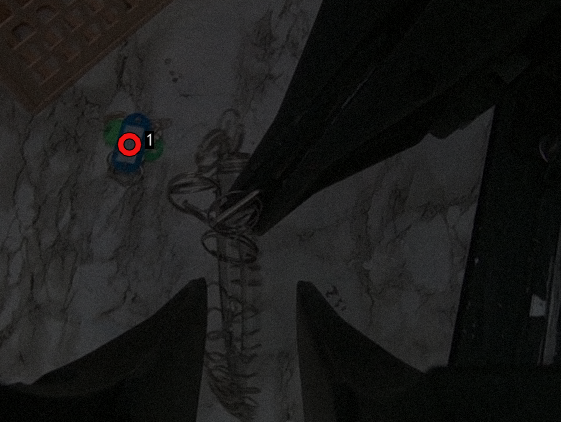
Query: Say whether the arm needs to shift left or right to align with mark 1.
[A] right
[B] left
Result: [B]
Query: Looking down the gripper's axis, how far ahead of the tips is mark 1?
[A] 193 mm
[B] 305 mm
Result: [A]
